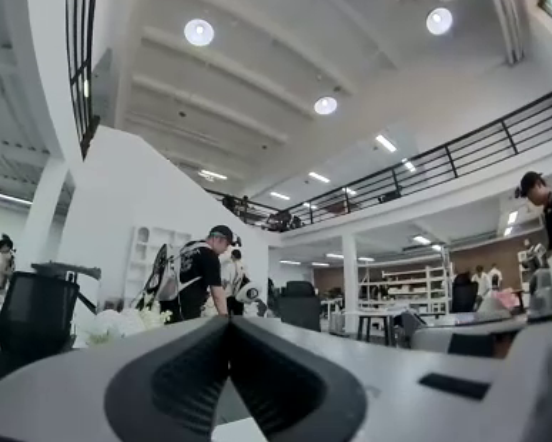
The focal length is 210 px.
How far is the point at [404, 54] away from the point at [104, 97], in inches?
344.3
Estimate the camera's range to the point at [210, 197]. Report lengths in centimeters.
446.6
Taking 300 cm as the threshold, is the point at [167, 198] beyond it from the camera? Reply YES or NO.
YES
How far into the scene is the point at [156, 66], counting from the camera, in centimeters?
476.2
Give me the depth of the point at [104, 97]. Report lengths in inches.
182.1
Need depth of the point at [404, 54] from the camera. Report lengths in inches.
185.5
